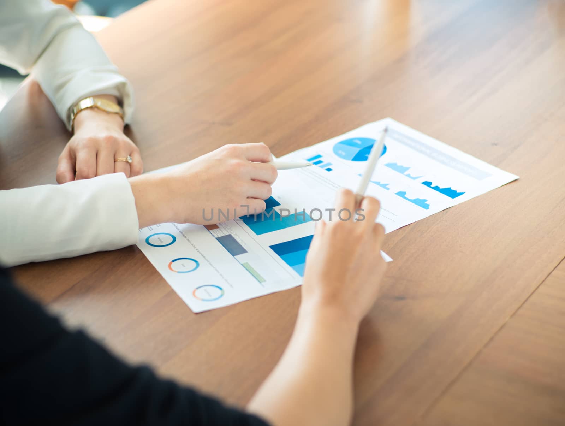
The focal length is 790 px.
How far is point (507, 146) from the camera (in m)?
0.766
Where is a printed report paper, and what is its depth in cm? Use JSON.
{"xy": [309, 200], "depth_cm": 71.4}
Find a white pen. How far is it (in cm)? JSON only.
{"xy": [370, 166], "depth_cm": 62.4}
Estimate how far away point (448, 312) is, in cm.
59.6
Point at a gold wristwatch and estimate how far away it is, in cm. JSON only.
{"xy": [95, 104], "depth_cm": 81.0}
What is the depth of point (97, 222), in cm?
64.8
